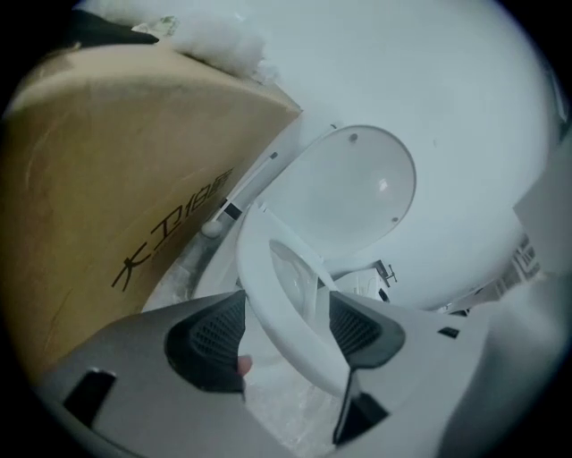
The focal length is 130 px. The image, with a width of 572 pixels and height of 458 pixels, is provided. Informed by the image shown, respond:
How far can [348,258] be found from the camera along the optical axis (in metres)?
0.851

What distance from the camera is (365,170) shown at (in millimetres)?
282

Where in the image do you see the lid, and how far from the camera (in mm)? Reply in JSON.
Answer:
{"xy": [349, 196], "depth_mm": 328}

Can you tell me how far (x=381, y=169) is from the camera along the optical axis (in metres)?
0.273

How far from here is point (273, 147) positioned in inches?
19.08

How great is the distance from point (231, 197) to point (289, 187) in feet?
1.560

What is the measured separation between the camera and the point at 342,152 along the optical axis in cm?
26.6

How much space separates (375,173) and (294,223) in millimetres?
257

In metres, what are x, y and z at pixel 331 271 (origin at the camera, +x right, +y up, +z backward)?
(0.335, -0.333, -0.986)

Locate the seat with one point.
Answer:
(287,315)

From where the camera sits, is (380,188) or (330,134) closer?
(330,134)

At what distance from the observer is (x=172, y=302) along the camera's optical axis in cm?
41.0

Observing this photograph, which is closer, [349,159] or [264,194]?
[349,159]

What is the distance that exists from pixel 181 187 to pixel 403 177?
463mm

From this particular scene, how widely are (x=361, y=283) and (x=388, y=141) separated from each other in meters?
0.791

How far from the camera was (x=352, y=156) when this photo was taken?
0.878ft

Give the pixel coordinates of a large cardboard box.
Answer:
(107, 198)

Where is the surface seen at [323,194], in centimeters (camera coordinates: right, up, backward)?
(9.1, 8.7, -33.6)

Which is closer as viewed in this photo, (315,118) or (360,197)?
(360,197)

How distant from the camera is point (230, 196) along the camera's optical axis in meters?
0.685
